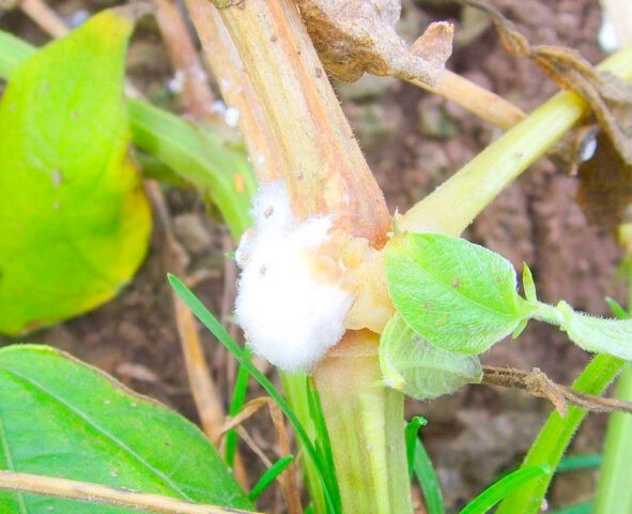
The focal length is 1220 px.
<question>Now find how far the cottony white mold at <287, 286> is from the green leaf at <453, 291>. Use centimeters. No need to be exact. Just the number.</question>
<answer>2</answer>
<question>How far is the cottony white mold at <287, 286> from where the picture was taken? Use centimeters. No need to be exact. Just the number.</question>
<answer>15</answer>
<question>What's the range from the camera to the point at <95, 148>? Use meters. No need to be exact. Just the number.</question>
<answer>0.21</answer>
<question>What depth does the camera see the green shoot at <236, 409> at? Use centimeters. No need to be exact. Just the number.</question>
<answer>18</answer>
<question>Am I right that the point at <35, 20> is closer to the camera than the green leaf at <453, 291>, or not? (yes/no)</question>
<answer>no</answer>
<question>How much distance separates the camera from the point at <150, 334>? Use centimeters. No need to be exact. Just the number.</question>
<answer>24</answer>
